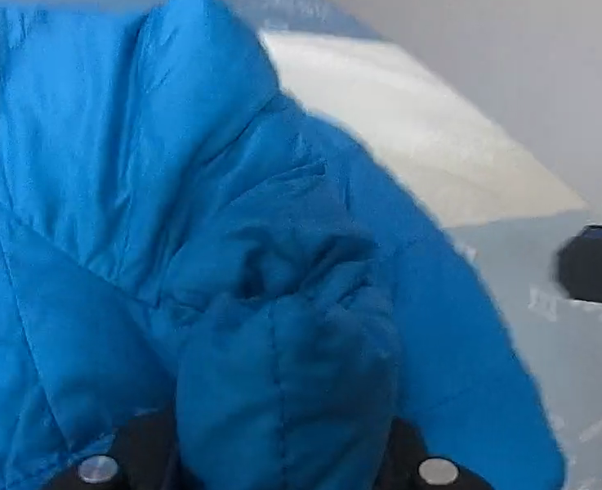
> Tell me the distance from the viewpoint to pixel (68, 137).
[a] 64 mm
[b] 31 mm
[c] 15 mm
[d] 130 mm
[d] 130 mm
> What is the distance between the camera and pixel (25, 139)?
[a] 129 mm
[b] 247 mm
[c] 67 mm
[a] 129 mm
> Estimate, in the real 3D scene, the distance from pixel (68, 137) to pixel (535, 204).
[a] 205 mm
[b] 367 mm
[b] 367 mm
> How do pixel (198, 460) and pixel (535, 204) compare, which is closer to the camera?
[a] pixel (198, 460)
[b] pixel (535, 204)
[a] pixel (198, 460)
